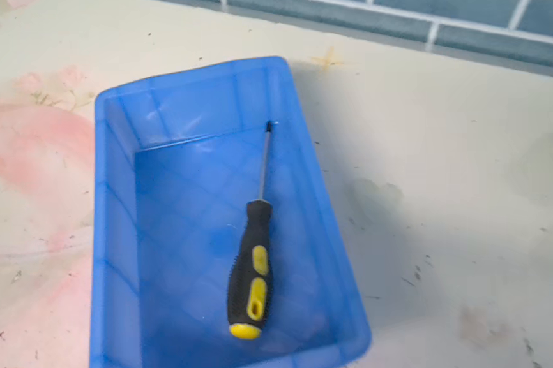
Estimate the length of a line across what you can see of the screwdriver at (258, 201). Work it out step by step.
True span ≈ 15.9 cm
Edge pixels: (244, 338), (267, 122)
Span in the image = √((267 - 244)² + (338 - 122)²) = 217 px
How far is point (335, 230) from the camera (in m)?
0.233
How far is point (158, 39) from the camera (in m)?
0.420
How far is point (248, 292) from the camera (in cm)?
25.5
